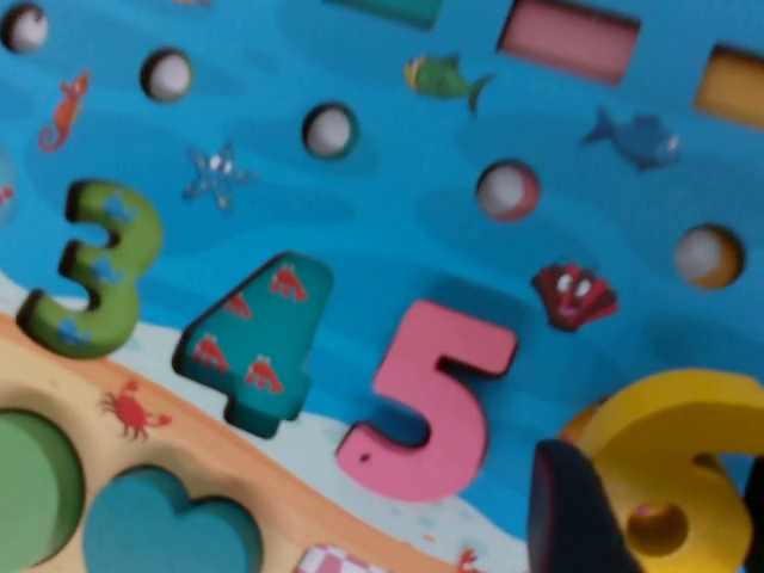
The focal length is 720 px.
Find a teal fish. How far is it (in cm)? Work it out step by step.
Pixel: (431, 76)
Edges: (407, 62), (481, 90)
Size in the image = √((481 − 407)² + (90 − 62)²) = 79 px
Actual size ≈ 1.7 cm
Depth = focal length × actual size / size in the image = 720 × 1.7 / 79 = 15.5 cm
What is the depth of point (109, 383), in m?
0.165
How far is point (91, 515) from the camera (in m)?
0.156
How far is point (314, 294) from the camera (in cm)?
15.9
